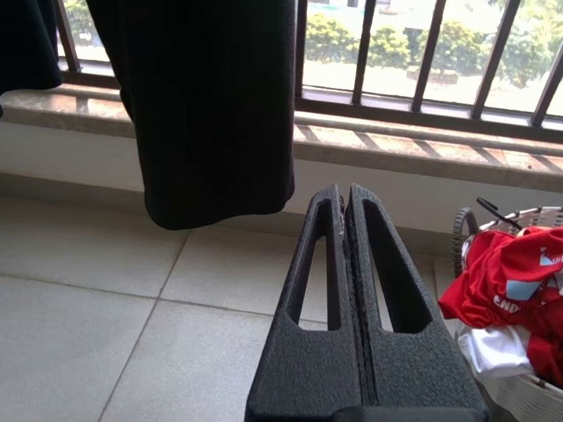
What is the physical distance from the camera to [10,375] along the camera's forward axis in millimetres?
806

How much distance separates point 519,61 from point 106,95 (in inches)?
34.53

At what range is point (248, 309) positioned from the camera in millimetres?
925

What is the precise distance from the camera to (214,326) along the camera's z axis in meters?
0.893

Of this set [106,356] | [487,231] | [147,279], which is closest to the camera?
[487,231]

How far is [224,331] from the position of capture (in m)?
0.885

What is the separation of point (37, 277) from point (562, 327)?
972mm

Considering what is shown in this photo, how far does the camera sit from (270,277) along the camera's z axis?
0.988 m

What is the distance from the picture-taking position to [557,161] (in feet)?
2.928

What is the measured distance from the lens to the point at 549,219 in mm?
678

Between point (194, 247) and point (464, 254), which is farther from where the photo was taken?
point (194, 247)

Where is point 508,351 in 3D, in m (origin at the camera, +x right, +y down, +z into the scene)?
(0.250, 0.155, 0.473)

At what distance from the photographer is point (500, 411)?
1.844ft

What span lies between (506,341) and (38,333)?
825mm

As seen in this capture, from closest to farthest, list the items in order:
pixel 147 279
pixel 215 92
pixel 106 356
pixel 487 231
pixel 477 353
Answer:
pixel 215 92 → pixel 477 353 → pixel 487 231 → pixel 106 356 → pixel 147 279

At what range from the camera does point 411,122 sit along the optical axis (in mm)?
930

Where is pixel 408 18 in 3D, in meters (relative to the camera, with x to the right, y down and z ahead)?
(0.245, -0.373, 0.849)

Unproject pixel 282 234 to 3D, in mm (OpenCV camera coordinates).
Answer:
(2, 57, 1089)

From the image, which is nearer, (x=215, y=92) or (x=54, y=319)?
(x=215, y=92)

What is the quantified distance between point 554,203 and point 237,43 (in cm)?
85.6

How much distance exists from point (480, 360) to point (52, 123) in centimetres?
95.0

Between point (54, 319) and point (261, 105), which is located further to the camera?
point (54, 319)

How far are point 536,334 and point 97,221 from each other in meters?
0.962
